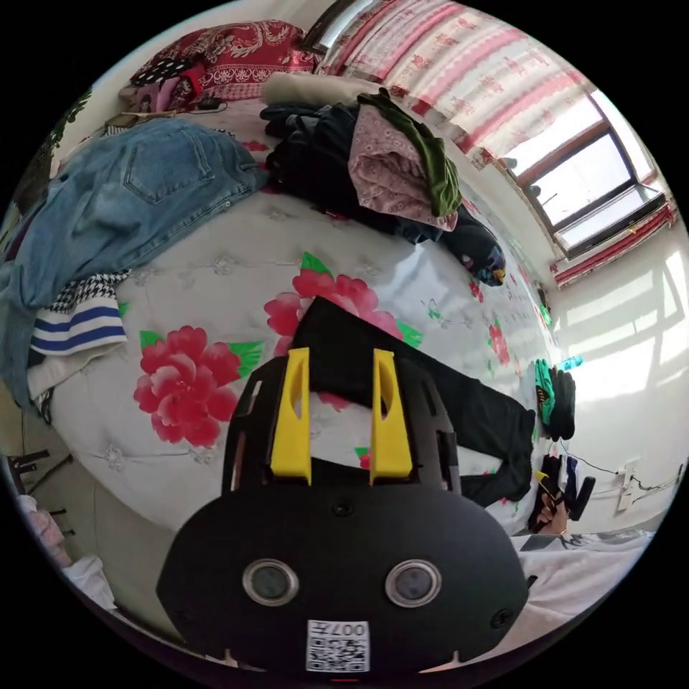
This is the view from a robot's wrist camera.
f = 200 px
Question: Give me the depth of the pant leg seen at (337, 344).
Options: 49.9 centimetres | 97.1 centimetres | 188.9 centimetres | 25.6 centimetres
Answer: 25.6 centimetres

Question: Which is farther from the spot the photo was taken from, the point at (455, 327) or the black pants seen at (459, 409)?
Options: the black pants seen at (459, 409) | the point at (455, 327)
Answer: the point at (455, 327)

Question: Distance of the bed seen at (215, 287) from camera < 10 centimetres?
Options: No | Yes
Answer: No

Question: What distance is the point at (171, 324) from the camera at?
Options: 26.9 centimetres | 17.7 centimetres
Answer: 17.7 centimetres

